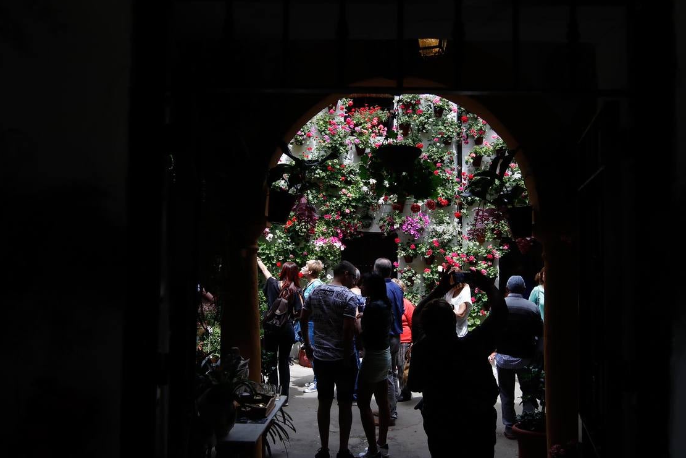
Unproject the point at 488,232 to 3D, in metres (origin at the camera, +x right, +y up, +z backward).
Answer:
(2.52, -0.06, -12.28)

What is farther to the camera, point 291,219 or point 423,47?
point 291,219

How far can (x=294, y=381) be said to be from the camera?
1016 cm

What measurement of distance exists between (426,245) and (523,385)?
247 inches

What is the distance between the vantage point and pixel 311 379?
1027 centimetres

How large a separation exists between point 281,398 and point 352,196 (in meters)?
7.01

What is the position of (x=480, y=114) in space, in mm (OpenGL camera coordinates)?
(1112, 923, -5713)

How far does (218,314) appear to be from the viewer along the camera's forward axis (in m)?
6.18

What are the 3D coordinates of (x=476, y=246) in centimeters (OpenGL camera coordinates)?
(235, -31, -1240)

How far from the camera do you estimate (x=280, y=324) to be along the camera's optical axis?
7.99 metres

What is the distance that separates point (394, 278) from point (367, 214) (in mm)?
2252

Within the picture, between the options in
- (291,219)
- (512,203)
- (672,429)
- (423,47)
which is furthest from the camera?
(291,219)

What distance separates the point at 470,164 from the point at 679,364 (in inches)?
403

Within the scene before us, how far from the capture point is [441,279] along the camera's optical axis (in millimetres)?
4758

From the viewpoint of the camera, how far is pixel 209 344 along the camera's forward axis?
749 cm

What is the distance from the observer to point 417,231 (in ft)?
41.1

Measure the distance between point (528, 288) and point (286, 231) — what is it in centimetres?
446

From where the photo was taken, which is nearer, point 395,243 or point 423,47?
point 423,47

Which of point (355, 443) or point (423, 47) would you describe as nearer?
point (423, 47)

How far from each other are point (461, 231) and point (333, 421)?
18.8 ft

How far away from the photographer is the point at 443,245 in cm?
1249

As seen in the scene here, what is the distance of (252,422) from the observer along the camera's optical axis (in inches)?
193

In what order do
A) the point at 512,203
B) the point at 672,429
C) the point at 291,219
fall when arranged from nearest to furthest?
the point at 672,429 → the point at 512,203 → the point at 291,219
